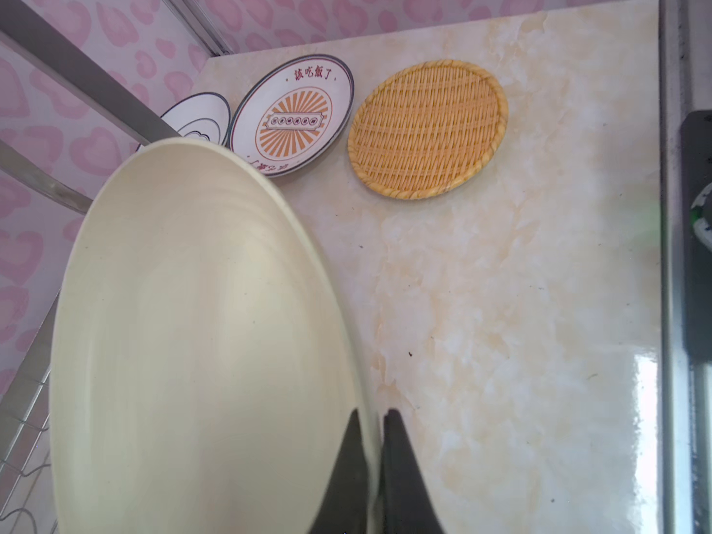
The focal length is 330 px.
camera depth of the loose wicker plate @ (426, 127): 38 centimetres
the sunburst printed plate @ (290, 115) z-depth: 48 centimetres
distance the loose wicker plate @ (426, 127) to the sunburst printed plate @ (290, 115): 21 centimetres
